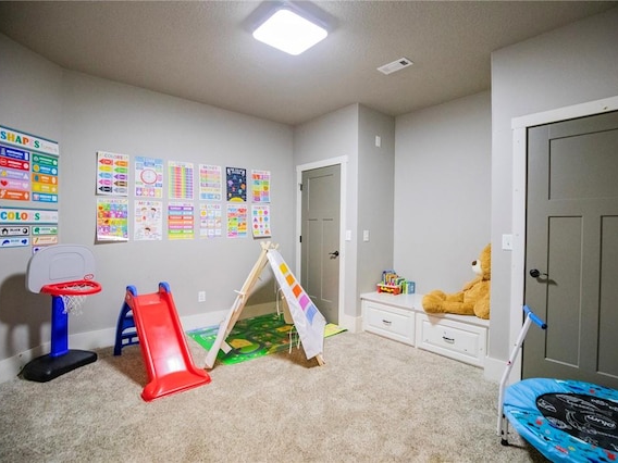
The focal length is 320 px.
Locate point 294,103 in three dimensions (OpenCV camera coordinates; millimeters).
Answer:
(-164, -1472, 3718)

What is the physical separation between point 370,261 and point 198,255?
6.61 ft

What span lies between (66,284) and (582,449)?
11.1ft

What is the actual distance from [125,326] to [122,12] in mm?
2512

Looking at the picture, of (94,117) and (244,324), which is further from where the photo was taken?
(244,324)

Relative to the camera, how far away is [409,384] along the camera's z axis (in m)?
2.45

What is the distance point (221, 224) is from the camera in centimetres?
395

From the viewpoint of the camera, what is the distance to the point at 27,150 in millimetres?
2673

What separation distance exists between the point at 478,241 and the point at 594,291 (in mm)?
1297

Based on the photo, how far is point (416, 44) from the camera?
2.43 metres

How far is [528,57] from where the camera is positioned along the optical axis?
2.33 metres

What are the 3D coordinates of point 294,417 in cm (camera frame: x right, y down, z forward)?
(-9, 117, 202)

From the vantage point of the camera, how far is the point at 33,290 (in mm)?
2456

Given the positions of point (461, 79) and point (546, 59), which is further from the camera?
point (461, 79)

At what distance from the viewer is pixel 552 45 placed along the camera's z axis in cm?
222

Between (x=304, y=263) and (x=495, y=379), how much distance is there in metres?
2.58

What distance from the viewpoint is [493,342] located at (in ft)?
8.28

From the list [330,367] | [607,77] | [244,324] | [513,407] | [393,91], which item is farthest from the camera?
[244,324]

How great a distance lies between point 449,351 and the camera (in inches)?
115

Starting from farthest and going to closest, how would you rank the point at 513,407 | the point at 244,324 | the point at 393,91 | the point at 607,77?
the point at 244,324 → the point at 393,91 → the point at 607,77 → the point at 513,407

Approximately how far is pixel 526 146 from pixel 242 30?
2243 millimetres

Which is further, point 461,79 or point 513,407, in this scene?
point 461,79

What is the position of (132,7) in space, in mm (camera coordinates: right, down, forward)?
(-1130, -1440, 2103)
